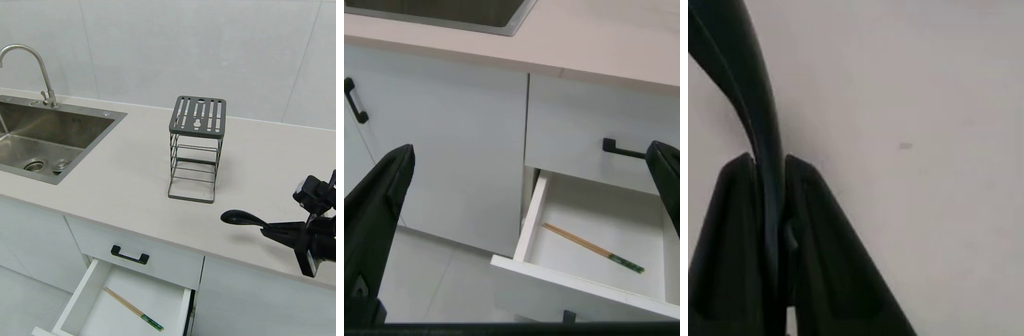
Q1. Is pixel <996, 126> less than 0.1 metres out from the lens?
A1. nope

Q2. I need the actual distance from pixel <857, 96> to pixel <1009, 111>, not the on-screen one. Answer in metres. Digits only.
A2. 0.070

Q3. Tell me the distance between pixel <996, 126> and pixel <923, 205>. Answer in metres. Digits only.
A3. 0.053

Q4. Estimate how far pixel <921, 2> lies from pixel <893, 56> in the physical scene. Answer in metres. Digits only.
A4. 0.036

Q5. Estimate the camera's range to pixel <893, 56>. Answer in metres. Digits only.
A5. 0.235

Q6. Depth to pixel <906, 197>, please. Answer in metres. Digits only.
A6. 0.212

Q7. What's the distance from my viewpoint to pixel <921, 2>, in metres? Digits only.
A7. 0.251

